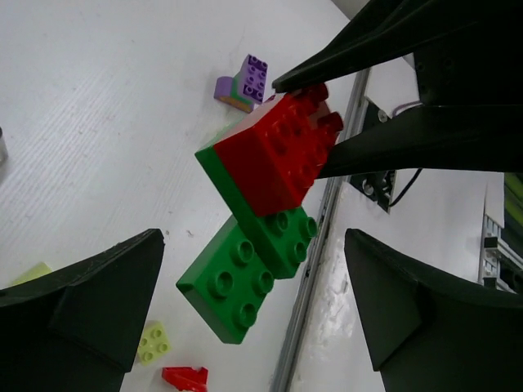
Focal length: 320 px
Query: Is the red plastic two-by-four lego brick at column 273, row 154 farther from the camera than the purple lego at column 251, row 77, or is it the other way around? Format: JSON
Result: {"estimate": "purple lego"}
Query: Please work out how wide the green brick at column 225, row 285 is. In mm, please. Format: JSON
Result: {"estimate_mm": 31}
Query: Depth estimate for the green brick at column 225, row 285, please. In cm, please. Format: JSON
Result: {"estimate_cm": 11.3}
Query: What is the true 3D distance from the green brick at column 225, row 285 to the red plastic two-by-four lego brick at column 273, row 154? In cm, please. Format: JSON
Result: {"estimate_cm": 4.9}
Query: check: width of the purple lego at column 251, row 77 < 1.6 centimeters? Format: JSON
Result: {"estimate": false}
